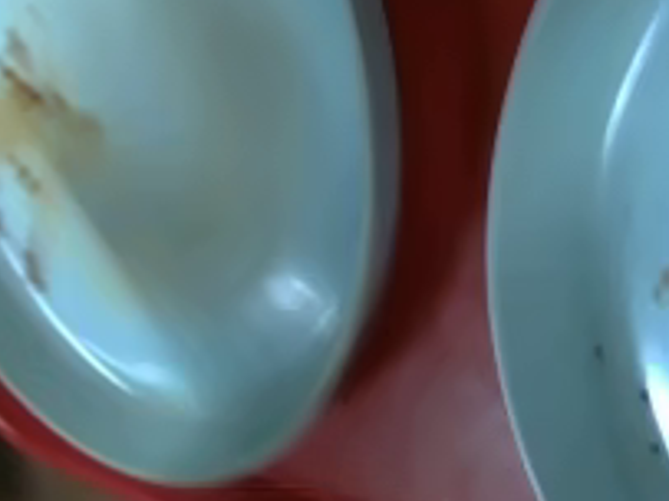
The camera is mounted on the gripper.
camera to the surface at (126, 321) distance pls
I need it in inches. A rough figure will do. It's roughly 11 in from the lens.
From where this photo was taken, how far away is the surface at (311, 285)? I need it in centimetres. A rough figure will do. Estimated at 24 cm.
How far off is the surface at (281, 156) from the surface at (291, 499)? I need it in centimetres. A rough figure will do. 9 cm or so.
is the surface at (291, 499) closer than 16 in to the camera Yes.
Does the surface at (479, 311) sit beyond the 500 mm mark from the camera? No.
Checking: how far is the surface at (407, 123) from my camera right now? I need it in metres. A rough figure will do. Somewhere near 0.21 m.
